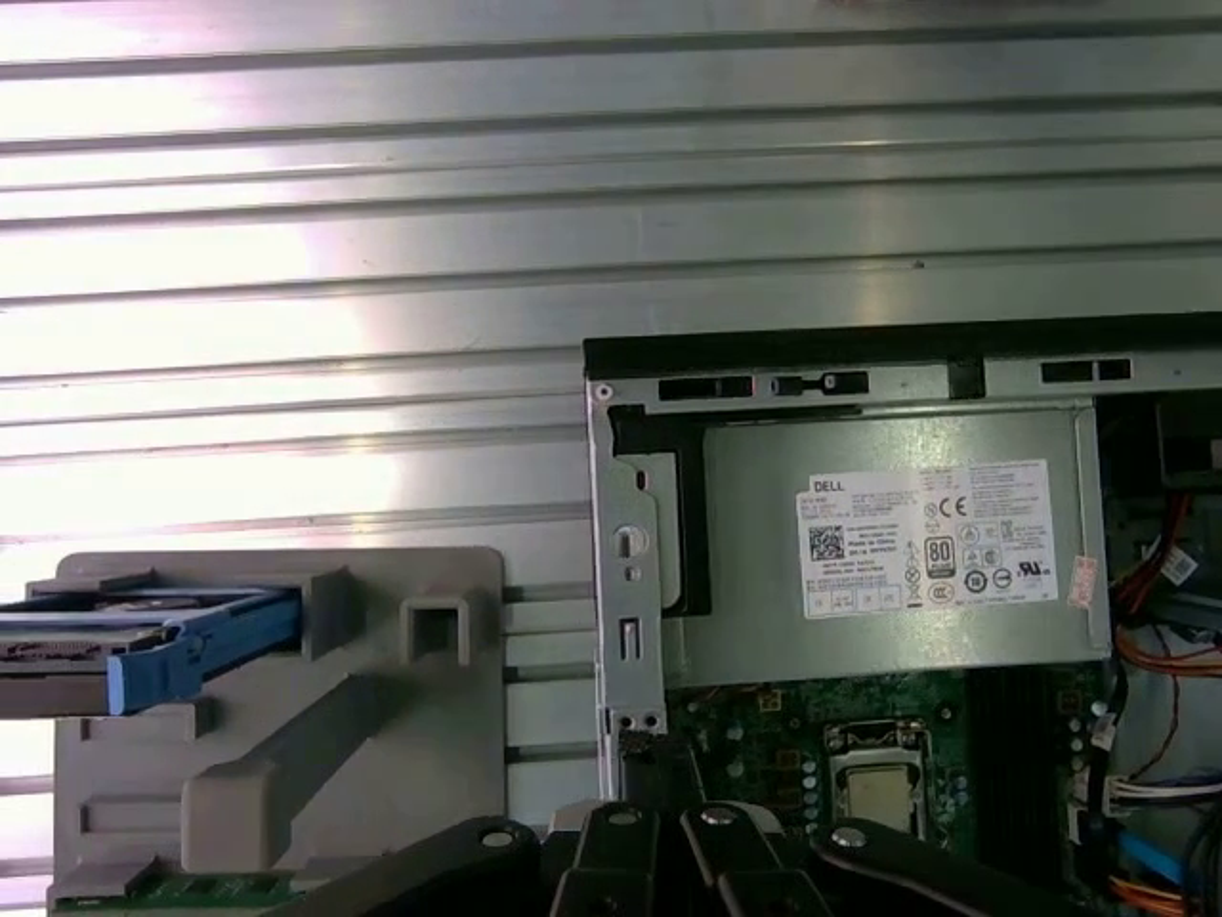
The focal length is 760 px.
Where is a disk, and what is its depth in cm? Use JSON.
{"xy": [134, 640], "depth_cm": 22.3}
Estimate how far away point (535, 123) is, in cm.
38.6
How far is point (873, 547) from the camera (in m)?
0.223
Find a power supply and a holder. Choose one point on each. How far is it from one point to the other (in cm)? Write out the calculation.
Power supply: pixel (898, 554), depth ≈ 22.3 cm
Holder: pixel (289, 747), depth ≈ 26.3 cm
Offset in the image plane ≈ 21.1 cm
Depth offset = 26.3 - 22.3 = 4.0 cm
Distance = sqrt(offset in the image plane^2 + depth offset^2) = sqrt(21.1^2 + 4.0^2) = 21.5 cm
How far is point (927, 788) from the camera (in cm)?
35.6
